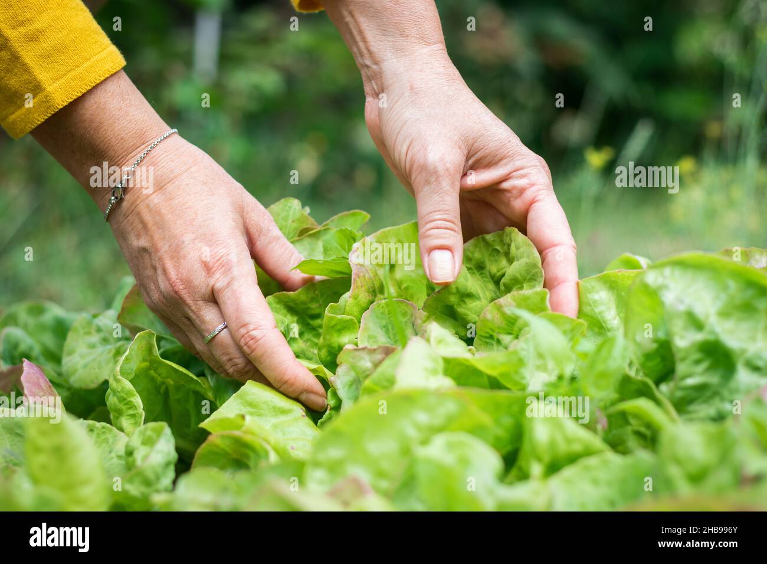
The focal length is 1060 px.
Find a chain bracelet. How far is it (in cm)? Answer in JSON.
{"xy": [121, 186], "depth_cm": 58.6}
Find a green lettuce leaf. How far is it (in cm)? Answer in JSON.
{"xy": [159, 395], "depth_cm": 54.0}
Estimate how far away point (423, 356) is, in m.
0.439
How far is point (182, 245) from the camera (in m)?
0.555
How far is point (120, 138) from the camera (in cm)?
58.9
